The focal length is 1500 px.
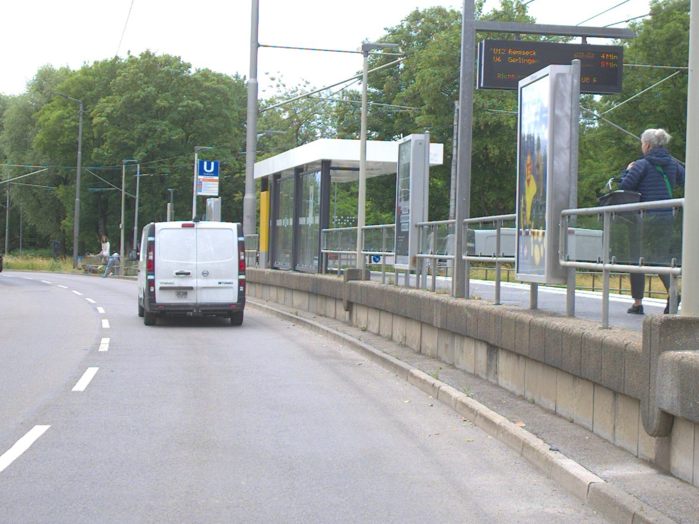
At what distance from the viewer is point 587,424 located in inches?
449

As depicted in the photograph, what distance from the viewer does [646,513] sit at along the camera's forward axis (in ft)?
26.3

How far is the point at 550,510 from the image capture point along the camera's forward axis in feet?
29.2

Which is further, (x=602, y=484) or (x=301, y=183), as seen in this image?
(x=301, y=183)

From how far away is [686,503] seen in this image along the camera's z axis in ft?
27.1

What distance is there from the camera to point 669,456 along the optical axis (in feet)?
30.1

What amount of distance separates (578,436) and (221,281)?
53.4 ft

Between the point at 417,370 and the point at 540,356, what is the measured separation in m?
4.50

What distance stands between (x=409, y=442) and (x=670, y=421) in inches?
133

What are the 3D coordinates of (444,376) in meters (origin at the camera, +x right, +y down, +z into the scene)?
(1.03, 1.23, 16.25)

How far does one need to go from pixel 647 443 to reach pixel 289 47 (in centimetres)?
3483

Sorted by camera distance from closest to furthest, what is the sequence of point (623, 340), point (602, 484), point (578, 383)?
point (602, 484) → point (623, 340) → point (578, 383)

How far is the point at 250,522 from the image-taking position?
8.34 metres

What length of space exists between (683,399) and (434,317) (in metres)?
10.00

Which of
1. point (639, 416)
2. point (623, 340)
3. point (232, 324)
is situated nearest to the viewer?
point (639, 416)

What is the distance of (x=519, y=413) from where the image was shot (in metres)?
12.7

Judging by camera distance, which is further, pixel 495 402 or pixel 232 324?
pixel 232 324

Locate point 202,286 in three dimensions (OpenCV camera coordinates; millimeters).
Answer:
(-2626, 429, 26827)

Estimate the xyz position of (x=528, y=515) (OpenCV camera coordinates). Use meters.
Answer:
(1.04, 1.46, 8.70)

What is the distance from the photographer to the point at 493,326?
14.8 meters

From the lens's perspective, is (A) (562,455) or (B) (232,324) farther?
(B) (232,324)

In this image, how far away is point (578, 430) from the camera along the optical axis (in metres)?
11.5

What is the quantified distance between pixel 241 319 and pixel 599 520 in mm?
19233
